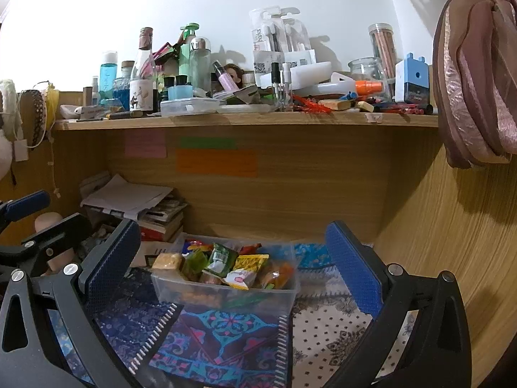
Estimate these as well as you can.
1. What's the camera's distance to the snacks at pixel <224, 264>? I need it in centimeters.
35 cm
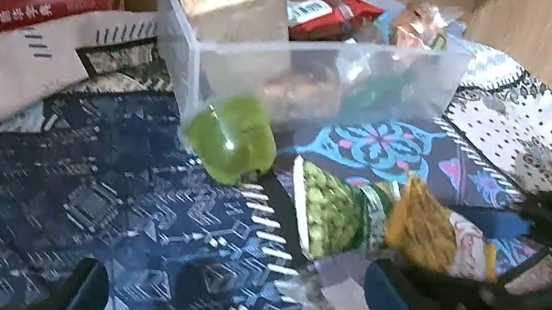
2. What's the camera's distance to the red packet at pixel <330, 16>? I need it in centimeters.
25 cm
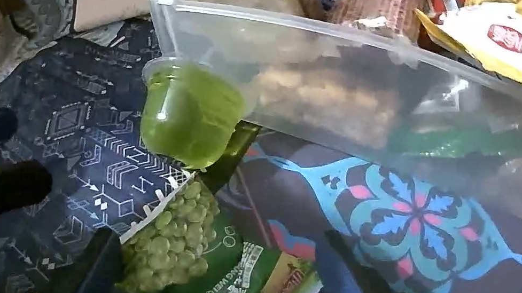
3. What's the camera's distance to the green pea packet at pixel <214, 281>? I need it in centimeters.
11 cm
